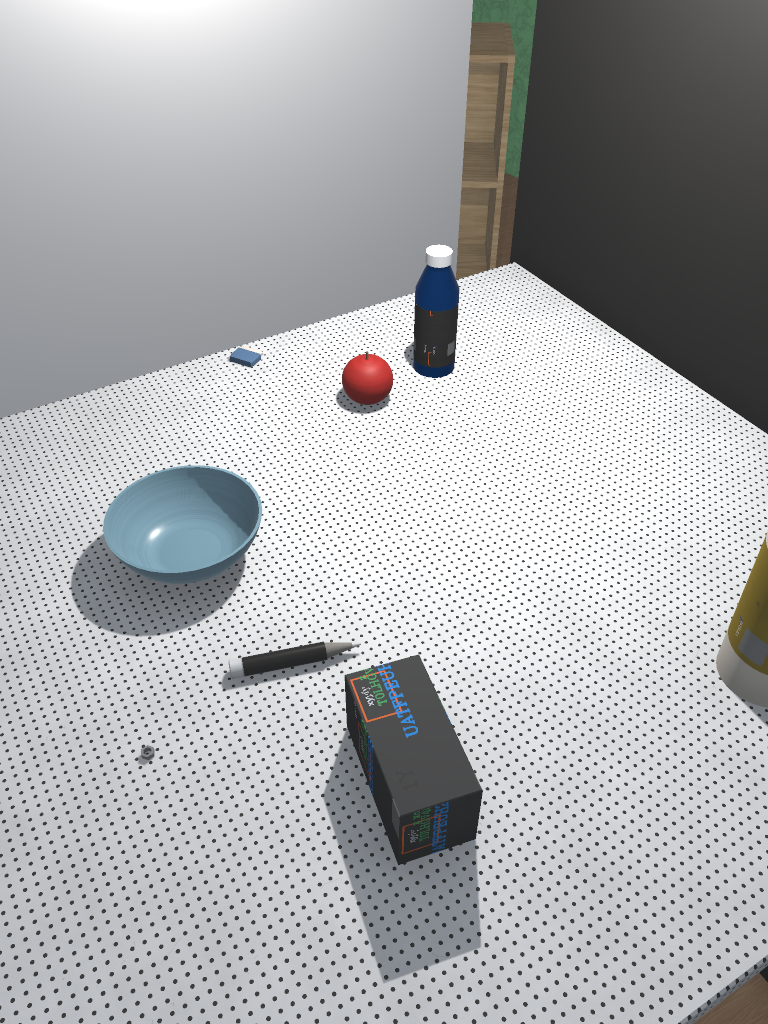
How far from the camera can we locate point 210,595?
33.19 inches

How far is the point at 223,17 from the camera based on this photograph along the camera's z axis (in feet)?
3.525

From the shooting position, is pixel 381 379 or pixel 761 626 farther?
pixel 381 379

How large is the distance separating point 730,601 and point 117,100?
2.916 feet

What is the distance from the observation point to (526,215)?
1.261 metres

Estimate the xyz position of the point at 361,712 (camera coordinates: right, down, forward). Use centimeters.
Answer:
(-1.7, 14.8, 66.4)

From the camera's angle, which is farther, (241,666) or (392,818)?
(241,666)

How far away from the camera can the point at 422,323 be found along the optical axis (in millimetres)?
1059

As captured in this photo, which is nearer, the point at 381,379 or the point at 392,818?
the point at 392,818

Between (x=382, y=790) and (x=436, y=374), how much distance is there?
0.591m

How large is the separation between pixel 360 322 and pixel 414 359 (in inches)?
5.16

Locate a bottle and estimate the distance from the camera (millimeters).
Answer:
(436, 315), 1045 millimeters

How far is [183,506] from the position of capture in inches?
35.81

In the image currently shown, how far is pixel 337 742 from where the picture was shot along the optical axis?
72.7 centimetres

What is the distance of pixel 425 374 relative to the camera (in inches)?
43.47

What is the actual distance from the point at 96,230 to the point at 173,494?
1.463 ft

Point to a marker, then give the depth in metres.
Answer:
(286,658), 0.771 metres

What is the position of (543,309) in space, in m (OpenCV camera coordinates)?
(0.217, -0.276, 1.224)

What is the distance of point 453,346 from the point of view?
3.567ft
